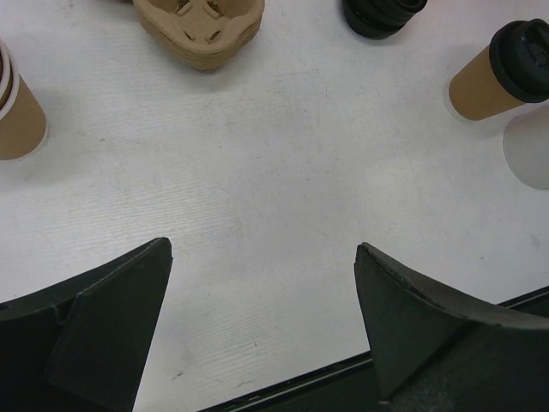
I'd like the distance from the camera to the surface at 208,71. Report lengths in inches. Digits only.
14.2
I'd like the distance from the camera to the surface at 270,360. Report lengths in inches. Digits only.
12.9
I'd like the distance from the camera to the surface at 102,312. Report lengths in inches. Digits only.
3.6
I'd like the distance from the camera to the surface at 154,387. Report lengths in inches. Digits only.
11.9
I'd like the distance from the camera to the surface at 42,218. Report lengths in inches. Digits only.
11.9
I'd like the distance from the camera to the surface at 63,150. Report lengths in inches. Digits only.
12.4
